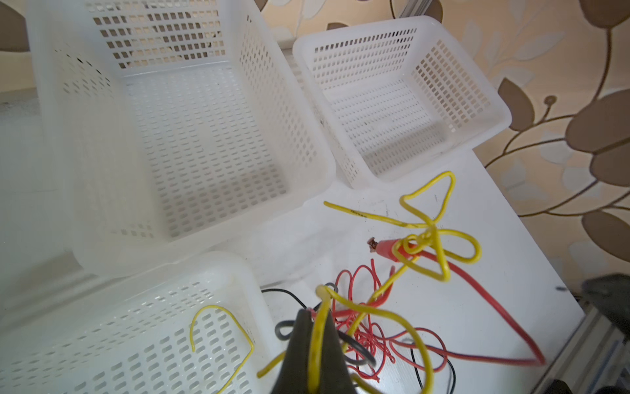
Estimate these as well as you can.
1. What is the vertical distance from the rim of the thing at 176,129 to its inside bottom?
10 cm
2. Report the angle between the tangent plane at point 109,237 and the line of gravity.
17°
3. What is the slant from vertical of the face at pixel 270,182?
90°
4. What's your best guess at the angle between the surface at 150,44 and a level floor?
80°
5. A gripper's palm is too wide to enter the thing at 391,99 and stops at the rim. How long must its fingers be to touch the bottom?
10 cm
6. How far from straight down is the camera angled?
25°
